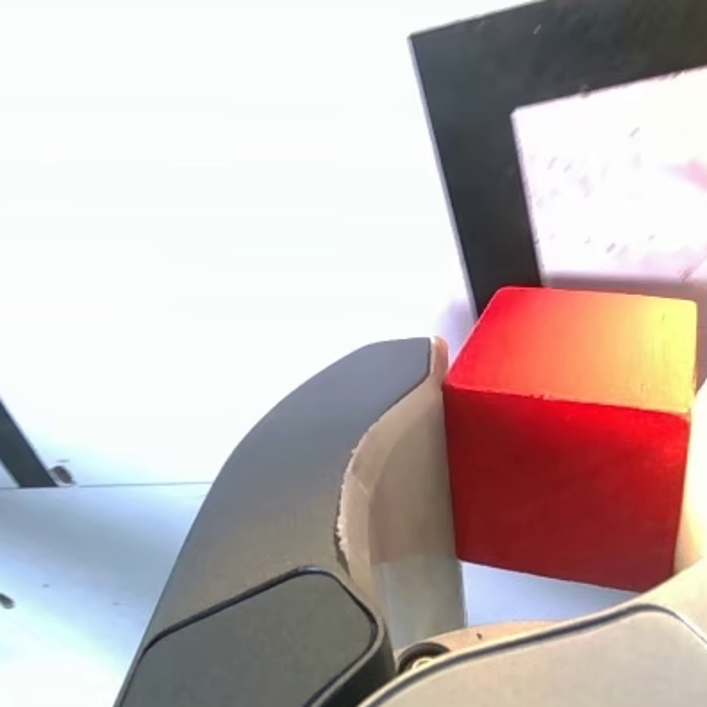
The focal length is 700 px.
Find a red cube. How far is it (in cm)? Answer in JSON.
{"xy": [565, 484], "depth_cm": 11.6}
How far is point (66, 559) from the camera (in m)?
0.28
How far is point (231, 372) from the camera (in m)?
0.20
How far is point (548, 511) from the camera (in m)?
0.12
